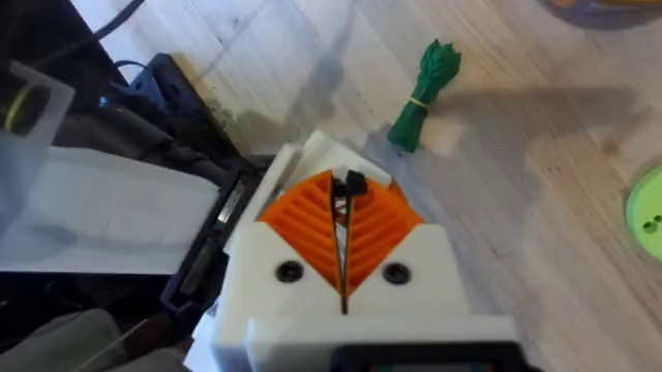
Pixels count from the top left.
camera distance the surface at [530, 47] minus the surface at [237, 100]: -93 mm
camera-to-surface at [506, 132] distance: 351 mm
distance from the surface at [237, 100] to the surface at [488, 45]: 268 mm
